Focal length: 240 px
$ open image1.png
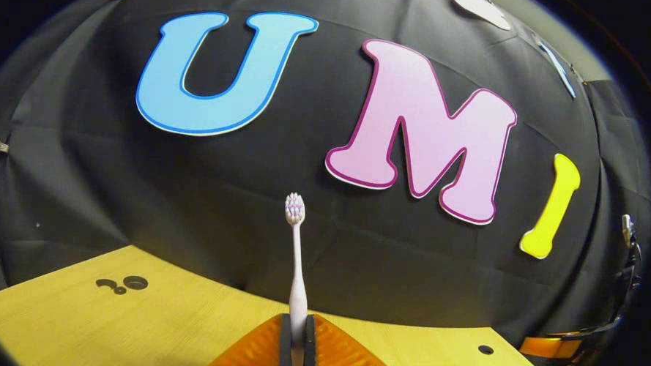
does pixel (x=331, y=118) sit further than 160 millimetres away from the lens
yes
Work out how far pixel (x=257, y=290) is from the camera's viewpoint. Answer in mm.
Roughly 438 millimetres from the viewpoint.
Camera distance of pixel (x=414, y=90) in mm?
Roughly 355 millimetres.
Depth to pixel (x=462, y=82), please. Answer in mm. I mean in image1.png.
I'd say 357 millimetres.
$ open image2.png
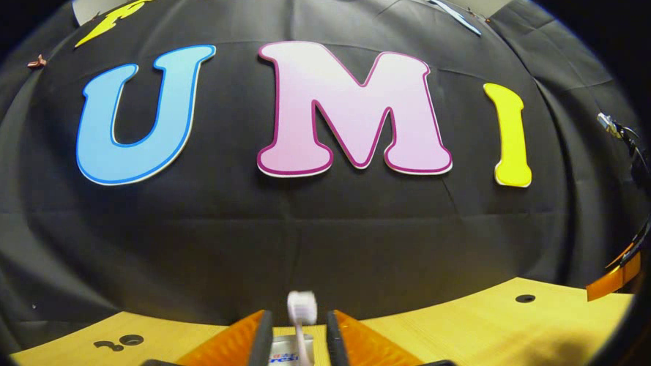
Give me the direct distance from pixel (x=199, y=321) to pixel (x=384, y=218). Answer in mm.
Around 440 millimetres, point to point.
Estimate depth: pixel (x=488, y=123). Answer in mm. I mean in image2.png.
Approximately 443 millimetres.
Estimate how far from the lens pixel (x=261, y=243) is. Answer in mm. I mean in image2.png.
Looks like 360 millimetres.
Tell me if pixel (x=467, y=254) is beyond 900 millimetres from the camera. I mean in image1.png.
no
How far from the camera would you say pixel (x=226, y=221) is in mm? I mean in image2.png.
Close to 350 millimetres.
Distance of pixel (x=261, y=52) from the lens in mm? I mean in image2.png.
366 millimetres or so.
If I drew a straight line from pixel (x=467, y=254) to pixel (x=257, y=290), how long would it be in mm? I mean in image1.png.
About 457 millimetres, straight-line.
